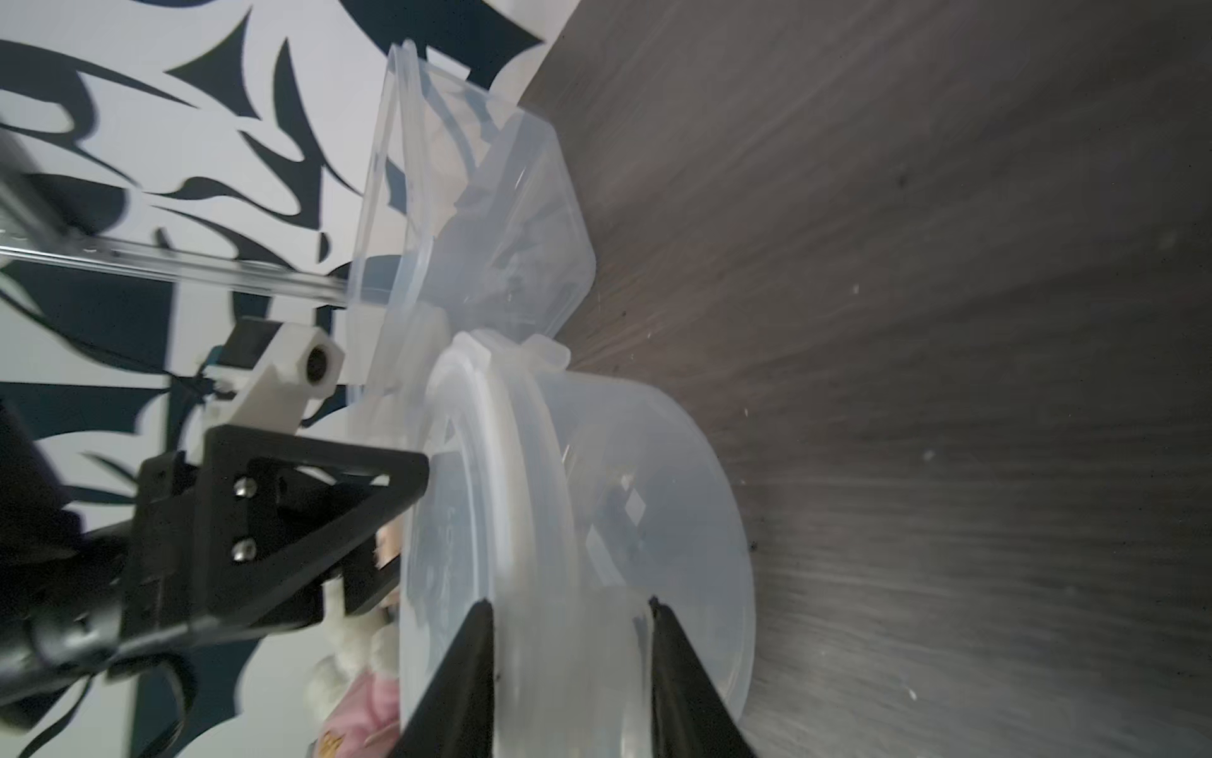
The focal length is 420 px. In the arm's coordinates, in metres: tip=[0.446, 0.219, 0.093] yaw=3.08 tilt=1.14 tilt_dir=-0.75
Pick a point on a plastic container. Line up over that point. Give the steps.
Plastic container: at (519, 509)
Where the gripper would land: (790, 579)
Error right in the image ≈ 0.000 m
Error up in the image ≈ 0.025 m
Image right, in the arm's axes = (cos(yaw), sin(yaw)) = (cos(3.08), sin(3.08)) = (-0.998, 0.062)
Image up, in the arm's axes = (-sin(yaw), cos(yaw)) = (-0.062, -0.998)
Move = error right × image right + error up × image up = 0.000 × (-0.998, 0.062) + 0.025 × (-0.062, -0.998) = (-0.002, -0.025) m
Target = tip + move = (0.446, 0.219) + (-0.002, -0.025) = (0.444, 0.194) m
Length of the move = √((-0.002)² + (-0.025)²) = 0.025 m
Lined up before the move (within 0.02 m)? 0.025 ≥ 0.02, so no
